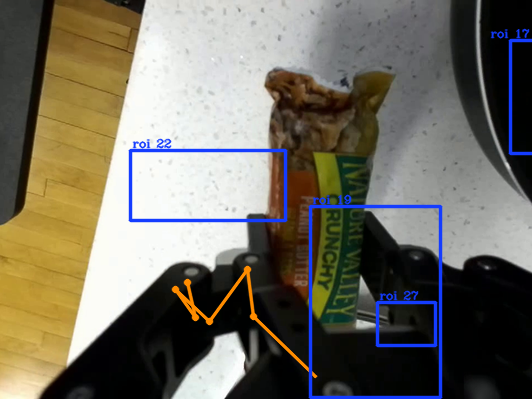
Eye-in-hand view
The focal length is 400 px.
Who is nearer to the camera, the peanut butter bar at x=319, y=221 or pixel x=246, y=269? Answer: pixel x=246, y=269
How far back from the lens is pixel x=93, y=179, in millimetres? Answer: 1127 millimetres
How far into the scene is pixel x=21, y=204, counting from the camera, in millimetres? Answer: 303 millimetres
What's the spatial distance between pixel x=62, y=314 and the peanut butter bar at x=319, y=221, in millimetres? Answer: 1362 millimetres
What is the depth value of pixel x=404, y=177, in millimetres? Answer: 244 millimetres
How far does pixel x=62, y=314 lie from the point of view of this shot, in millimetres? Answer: 1271 millimetres
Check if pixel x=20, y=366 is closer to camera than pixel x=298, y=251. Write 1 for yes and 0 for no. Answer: 0
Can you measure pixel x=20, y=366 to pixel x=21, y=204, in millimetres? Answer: 1346 millimetres
